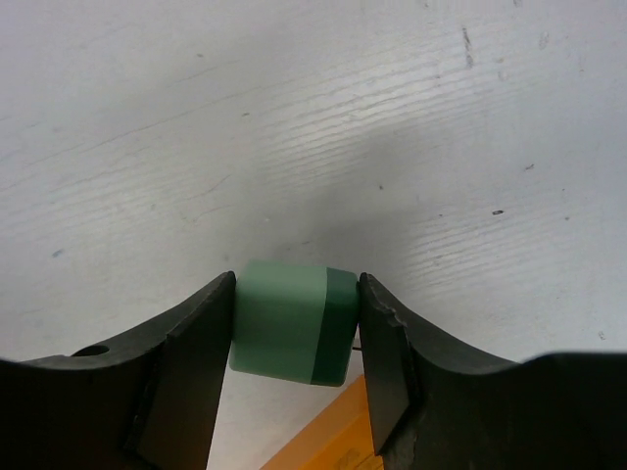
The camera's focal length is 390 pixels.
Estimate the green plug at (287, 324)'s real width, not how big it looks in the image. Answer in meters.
about 0.043 m
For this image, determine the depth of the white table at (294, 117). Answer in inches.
about 6.7 in
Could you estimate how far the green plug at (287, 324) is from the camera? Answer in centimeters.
about 13.5 cm
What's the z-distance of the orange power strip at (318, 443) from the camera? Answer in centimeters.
about 18.0 cm
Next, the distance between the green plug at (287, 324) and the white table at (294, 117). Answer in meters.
about 0.091 m
